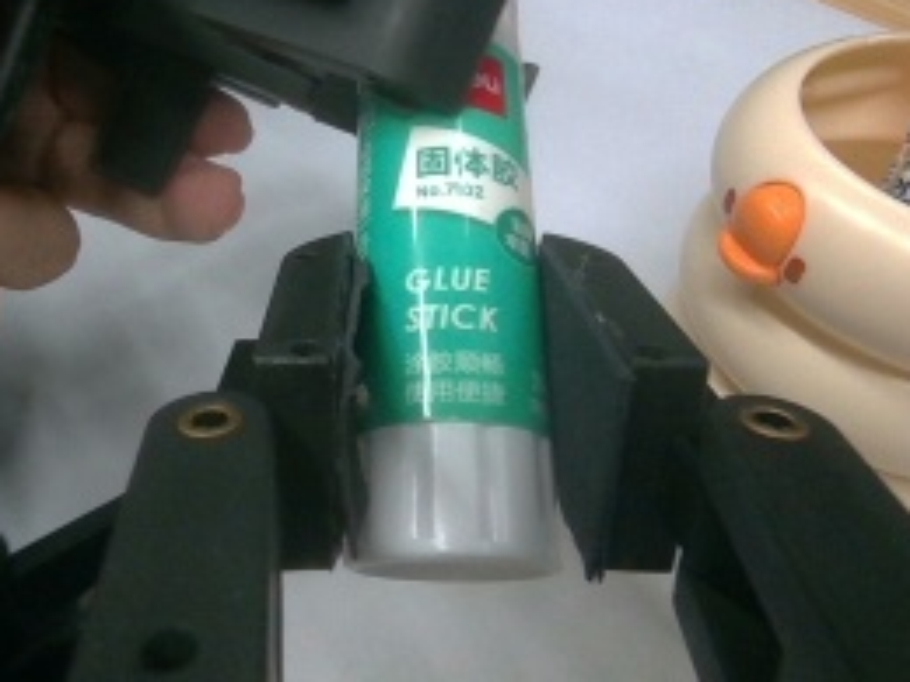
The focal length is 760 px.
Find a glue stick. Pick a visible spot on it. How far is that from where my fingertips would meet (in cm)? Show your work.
Where the fingertips would meet: pixel (430, 305), depth: about 11.2 cm
Glue stick: pixel (456, 445), depth: about 7.2 cm
Forward = object depth - fingertip depth = 7.2 - 11.2 = -4.0 cm
Right of the fingertips: about -0.1 cm
Down from the fingertips: about 1.1 cm
Straight-line distance = sqrt(forward^2 + right^2 + down^2) = sqrt((-4.0)^2 + (-0.1)^2 + 1.1^2) = 4.1 cm
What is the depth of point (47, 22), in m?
0.131
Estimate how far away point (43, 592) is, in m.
0.062
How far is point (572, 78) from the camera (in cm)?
35.9
